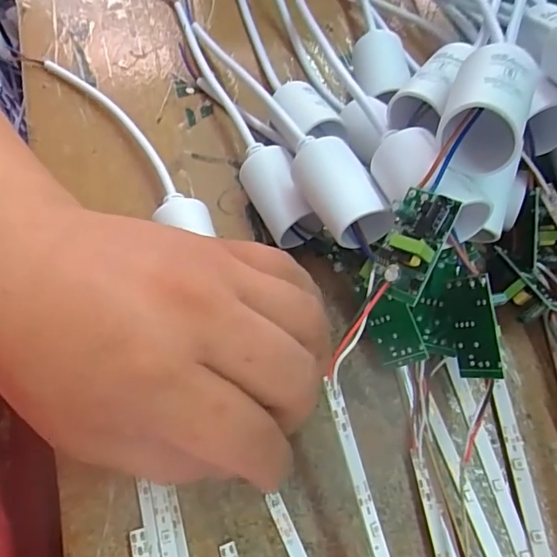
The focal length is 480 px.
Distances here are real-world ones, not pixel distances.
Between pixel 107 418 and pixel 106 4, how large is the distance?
289 millimetres

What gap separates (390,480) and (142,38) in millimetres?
286

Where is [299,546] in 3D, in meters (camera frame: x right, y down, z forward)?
(0.008, 0.102, 0.185)

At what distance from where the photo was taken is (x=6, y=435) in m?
0.26

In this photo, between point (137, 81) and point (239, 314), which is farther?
point (137, 81)

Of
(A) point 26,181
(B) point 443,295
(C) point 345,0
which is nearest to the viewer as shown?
(A) point 26,181

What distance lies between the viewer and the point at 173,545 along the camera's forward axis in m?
0.18

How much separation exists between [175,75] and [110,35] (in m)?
0.06

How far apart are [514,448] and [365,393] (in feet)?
0.20

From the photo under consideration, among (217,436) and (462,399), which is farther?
(462,399)

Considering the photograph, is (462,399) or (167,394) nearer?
(167,394)

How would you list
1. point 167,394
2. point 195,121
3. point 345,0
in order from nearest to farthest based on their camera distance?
point 167,394 → point 195,121 → point 345,0

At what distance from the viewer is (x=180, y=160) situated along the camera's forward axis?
26.3 cm

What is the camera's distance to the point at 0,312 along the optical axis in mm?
151

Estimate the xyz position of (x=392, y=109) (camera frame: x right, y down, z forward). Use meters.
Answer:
(0.047, -0.069, 0.199)

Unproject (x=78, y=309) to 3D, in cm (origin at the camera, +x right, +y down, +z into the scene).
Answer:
(-5.8, 0.9, 14.0)

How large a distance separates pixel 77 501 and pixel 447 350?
0.16 meters

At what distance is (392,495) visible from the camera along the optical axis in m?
0.19

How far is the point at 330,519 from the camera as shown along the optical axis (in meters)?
0.19

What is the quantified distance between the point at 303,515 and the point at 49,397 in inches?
4.27

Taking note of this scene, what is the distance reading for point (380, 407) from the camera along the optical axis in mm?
207

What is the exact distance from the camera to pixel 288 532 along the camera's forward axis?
0.19m

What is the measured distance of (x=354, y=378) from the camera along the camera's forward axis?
212 mm
